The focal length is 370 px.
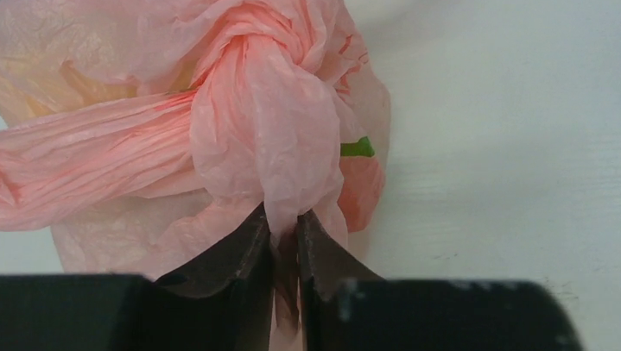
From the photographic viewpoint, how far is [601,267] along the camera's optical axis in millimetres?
223

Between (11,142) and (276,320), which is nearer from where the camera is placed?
(276,320)

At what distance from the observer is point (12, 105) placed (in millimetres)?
160

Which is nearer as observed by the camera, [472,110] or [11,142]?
[11,142]

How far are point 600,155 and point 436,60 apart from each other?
0.372 feet

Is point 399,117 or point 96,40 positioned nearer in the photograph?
point 96,40

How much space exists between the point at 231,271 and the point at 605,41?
0.885 ft

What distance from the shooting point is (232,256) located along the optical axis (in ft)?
0.294

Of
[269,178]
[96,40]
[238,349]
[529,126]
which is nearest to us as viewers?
[238,349]

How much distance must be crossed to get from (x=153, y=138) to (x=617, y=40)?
0.274 meters

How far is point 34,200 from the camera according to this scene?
16.6 centimetres

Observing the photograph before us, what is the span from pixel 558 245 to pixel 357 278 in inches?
8.13

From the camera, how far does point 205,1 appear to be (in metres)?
0.150

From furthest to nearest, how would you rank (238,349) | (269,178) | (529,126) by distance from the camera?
(529,126)
(269,178)
(238,349)

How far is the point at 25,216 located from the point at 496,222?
256 mm

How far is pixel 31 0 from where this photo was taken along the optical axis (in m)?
0.148

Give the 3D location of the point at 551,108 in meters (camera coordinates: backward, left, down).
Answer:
(-0.234, -0.150, -0.042)

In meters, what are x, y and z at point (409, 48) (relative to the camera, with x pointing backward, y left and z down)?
(-0.252, -0.067, -0.086)

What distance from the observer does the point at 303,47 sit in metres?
0.146

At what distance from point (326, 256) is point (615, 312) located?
0.735 ft

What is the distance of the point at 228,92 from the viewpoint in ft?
0.474

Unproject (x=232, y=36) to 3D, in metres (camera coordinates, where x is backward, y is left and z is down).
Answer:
(-0.150, 0.032, -0.056)

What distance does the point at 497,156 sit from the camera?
0.779ft
